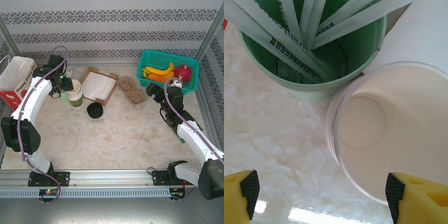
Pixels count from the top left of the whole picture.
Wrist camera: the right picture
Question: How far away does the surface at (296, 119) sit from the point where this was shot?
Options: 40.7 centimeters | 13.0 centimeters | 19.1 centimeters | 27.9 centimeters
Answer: 27.9 centimeters

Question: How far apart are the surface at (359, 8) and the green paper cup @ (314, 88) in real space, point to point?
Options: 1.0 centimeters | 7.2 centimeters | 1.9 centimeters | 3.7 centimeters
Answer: 7.2 centimeters

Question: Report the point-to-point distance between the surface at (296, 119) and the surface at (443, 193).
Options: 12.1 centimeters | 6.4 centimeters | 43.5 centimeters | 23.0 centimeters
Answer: 23.0 centimeters

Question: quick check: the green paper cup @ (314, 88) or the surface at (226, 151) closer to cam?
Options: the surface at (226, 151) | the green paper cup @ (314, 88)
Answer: the green paper cup @ (314, 88)

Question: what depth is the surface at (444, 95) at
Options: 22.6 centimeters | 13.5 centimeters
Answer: 13.5 centimeters

